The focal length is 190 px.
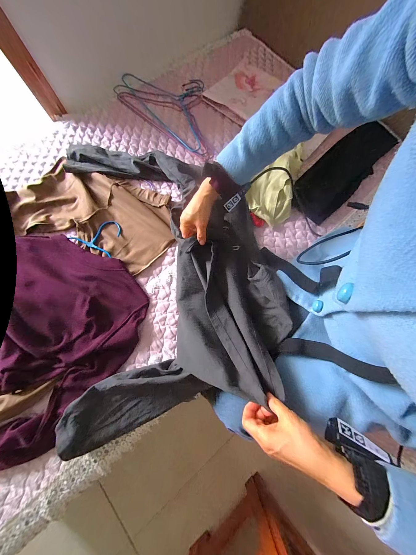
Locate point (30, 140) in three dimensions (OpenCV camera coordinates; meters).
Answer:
(-0.548, -0.423, 0.581)

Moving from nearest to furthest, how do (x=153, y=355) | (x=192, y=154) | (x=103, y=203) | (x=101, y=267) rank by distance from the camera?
(x=153, y=355)
(x=101, y=267)
(x=103, y=203)
(x=192, y=154)

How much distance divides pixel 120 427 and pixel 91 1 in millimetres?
1099

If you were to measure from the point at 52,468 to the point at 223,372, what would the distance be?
0.398 meters

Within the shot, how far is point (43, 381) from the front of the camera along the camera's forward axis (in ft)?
1.308

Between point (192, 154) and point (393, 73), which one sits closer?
point (393, 73)

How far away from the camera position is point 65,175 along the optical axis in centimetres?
51.3

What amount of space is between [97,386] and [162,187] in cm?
52.3

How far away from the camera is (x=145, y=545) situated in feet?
2.116

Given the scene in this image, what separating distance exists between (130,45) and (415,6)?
3.046 ft

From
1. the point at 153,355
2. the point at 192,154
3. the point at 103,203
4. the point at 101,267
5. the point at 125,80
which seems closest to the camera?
the point at 153,355

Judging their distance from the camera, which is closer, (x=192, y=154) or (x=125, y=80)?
(x=192, y=154)

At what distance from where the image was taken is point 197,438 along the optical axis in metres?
0.965

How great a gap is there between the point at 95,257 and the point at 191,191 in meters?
0.295

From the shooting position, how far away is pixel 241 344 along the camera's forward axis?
1.218 feet

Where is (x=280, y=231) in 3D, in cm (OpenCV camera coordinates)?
(20.2, -12.8, 52.1)

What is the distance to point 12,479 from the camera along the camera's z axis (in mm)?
365

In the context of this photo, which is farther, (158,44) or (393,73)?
(158,44)

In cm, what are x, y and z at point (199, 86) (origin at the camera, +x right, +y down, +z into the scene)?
(-3.0, -64.8, 63.8)

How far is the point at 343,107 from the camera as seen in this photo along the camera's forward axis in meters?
0.215

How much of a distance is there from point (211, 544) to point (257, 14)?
1646 mm

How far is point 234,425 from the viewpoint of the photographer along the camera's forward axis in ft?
1.195

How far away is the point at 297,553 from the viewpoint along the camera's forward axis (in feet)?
1.817
